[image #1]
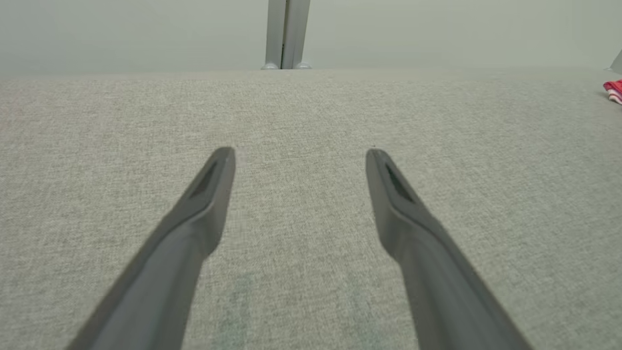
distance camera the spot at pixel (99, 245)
Roughly 14.3 cm.
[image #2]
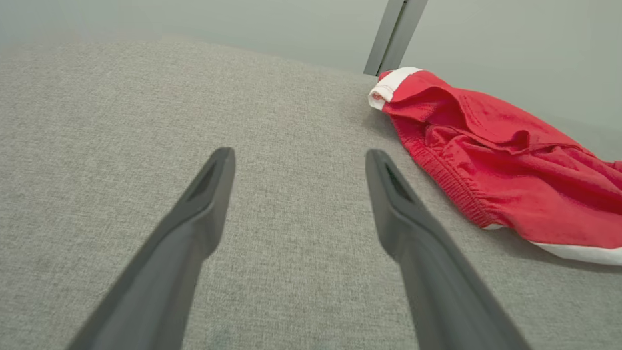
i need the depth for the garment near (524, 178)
26.0 cm or so.
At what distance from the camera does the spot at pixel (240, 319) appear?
The depth is 16.8 cm.
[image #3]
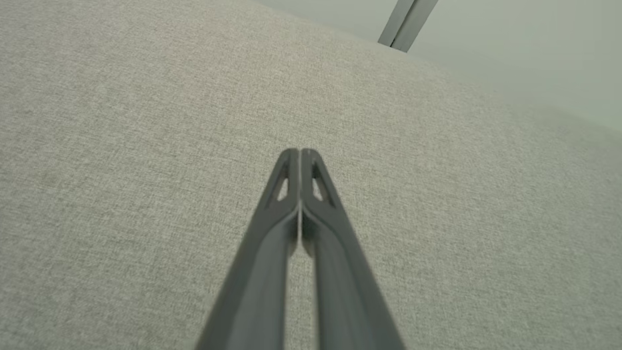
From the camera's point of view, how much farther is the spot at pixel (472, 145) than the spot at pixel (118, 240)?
Close to 14.5 cm.
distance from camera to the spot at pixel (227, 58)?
Approximately 26.5 cm.
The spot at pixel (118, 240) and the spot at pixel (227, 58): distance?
They're about 17.5 cm apart.
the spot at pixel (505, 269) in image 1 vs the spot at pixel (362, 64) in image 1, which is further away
I think the spot at pixel (362, 64) in image 1.
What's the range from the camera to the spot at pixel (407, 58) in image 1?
Around 71.2 cm.
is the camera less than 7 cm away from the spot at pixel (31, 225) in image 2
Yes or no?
No.
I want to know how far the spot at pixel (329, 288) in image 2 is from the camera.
Somewhere near 19.0 cm.
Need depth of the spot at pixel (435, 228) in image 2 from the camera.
Maybe 7.8 cm.
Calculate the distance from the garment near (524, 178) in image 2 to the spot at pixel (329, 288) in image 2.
17.9 cm or so.
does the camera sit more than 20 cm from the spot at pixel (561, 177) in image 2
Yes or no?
Yes.
